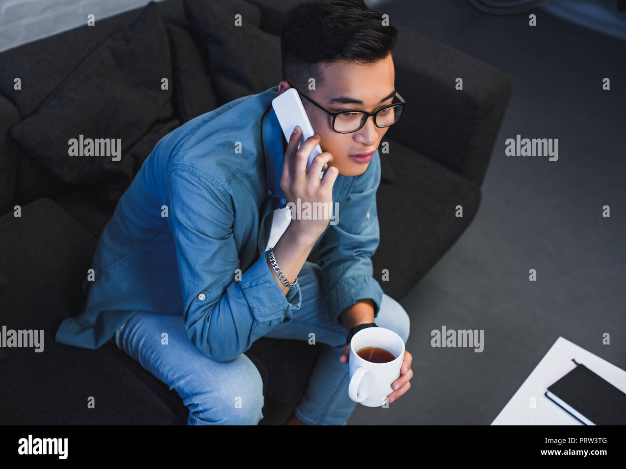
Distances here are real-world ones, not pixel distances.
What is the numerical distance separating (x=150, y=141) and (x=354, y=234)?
70 centimetres

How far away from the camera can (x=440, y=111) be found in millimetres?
2026

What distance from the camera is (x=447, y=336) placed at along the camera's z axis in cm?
201

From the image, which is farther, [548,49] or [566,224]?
[548,49]

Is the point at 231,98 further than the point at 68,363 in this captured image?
Yes

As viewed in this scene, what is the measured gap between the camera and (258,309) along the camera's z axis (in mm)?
1136

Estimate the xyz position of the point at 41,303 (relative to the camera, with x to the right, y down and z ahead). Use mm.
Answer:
(-676, 171, 1408)

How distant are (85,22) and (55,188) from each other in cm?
73

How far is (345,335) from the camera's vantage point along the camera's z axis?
1486mm

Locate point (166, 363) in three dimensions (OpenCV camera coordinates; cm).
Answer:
(-33, 29, 126)

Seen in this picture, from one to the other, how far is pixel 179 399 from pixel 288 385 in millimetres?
289

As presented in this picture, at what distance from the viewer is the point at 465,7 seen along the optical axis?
4239mm

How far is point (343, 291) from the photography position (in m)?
1.40

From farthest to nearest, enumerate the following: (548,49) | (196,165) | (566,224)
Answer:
(548,49)
(566,224)
(196,165)

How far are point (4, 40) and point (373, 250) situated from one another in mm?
1349

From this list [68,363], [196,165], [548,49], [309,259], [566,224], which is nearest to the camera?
[196,165]

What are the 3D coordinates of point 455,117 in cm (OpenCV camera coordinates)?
(51, -42, 200)

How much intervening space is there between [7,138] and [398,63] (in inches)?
51.6

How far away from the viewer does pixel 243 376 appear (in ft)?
4.15

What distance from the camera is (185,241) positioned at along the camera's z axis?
1.10 meters

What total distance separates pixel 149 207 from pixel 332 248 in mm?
485

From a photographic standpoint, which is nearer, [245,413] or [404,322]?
[245,413]

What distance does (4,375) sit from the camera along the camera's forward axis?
4.17 ft
